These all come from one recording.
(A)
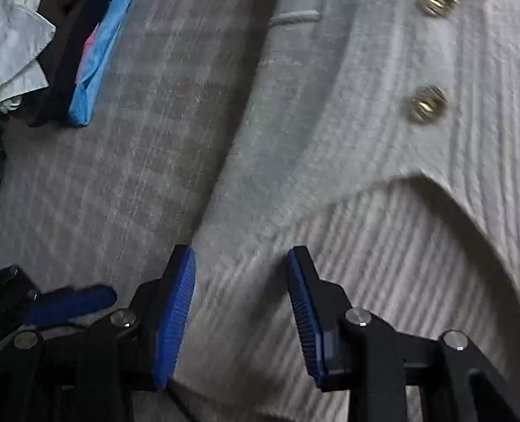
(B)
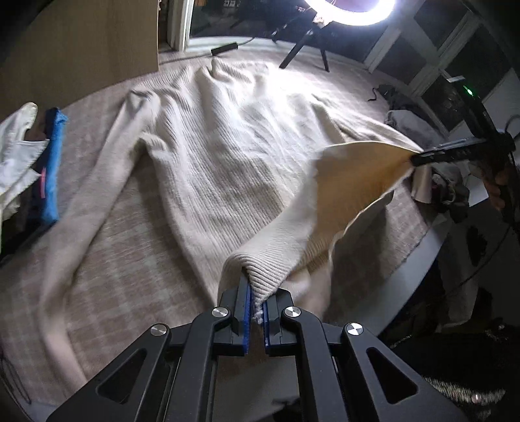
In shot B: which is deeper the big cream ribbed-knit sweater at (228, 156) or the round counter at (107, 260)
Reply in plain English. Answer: Given the big cream ribbed-knit sweater at (228, 156) and the round counter at (107, 260), the farther one from the lens is the big cream ribbed-knit sweater.
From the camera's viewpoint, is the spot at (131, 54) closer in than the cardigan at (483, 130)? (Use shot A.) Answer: No
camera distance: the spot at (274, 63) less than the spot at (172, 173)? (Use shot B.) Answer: No
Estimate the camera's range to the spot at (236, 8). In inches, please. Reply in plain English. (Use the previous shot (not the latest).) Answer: The distance from the camera to the spot at (236, 8) is 7.9in.
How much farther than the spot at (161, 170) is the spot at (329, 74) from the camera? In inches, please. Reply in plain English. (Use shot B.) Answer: From the camera, the spot at (329, 74) is more distant than the spot at (161, 170) by 11.2in.
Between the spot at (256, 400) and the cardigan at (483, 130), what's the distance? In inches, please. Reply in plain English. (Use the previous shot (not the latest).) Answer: The spot at (256, 400) and the cardigan at (483, 130) are 5.7in apart.
